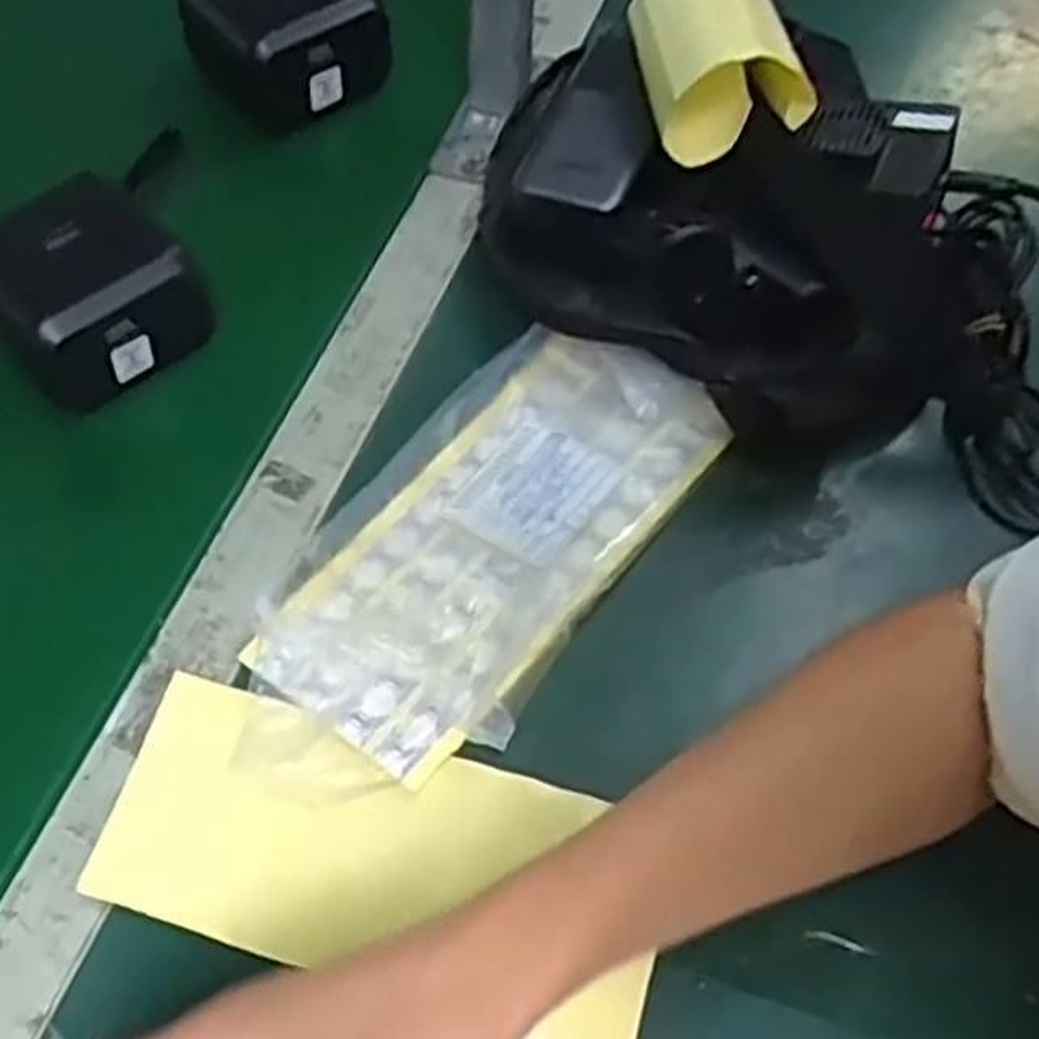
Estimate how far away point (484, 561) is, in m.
0.457
